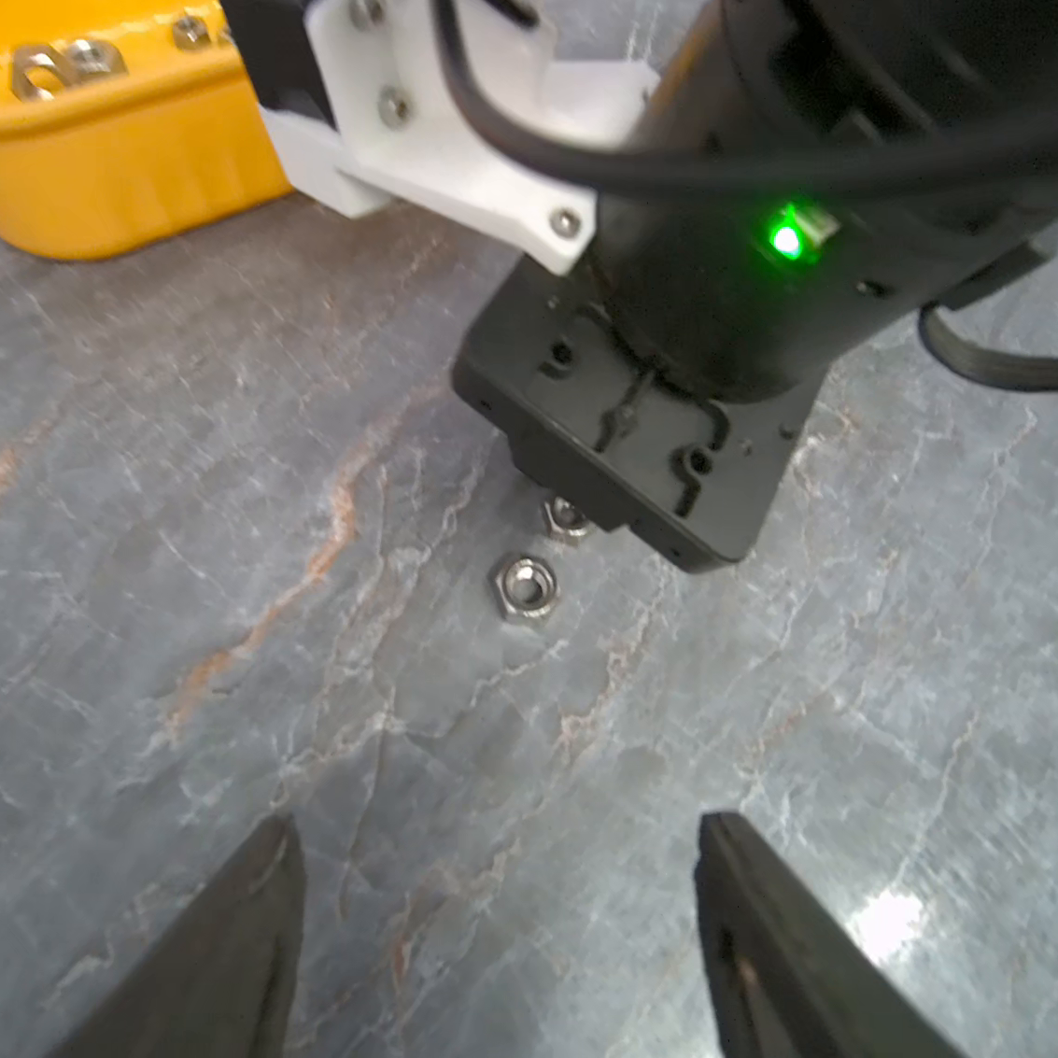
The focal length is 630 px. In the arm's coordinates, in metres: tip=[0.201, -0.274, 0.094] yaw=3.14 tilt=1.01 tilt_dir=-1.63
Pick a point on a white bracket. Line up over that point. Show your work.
White bracket: pixel (401, 145)
Going straight down, the gripper lands at: (465, 864)
Offset right in the picture ~ -0.020 m
Offset up in the picture ~ 0.107 m
Picture right, in the arm's axes = (cos(yaw), sin(yaw)) = (cos(3.14), sin(3.14)) = (-1.000, 0.002)
Picture up, in the arm's axes = (-sin(yaw), cos(yaw)) = (-0.002, -1.000)
Move = offset right * picture right + offset up * picture up = -0.020 * (-1.000, 0.002) + 0.107 * (-0.002, -1.000) = (0.020, -0.107) m
New position = tip + move = (0.201, -0.274) + (0.020, -0.107) = (0.221, -0.381) m
Distance to move = sqrt(0.020**2 + (-0.107)**2) = 0.109 m
Lined up already (within 0.02 m)? 0.109 >= 0.02, so no
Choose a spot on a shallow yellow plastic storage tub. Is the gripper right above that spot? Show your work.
Shallow yellow plastic storage tub: pixel (89, 173)
Going straight down, the gripper lands at: (465, 864)
Offset right in the picture ~ -0.133 m
Offset up in the picture ~ 0.191 m
Picture right, in the arm's axes = (cos(yaw), sin(yaw)) = (cos(3.14), sin(3.14)) = (-1.000, 0.002)
Picture up, in the arm's axes = (-sin(yaw), cos(yaw)) = (-0.002, -1.000)
Move = offset right * picture right + offset up * picture up = -0.133 * (-1.000, 0.002) + 0.191 * (-0.002, -1.000) = (0.133, -0.191) m
New position = tip + move = (0.201, -0.274) + (0.133, -0.191) = (0.334, -0.465) m
Distance to move = sqrt(0.133**2 + (-0.191)**2) = 0.233 m
Lined up (within 0.02 m)? 0.233 >= 0.02, so no
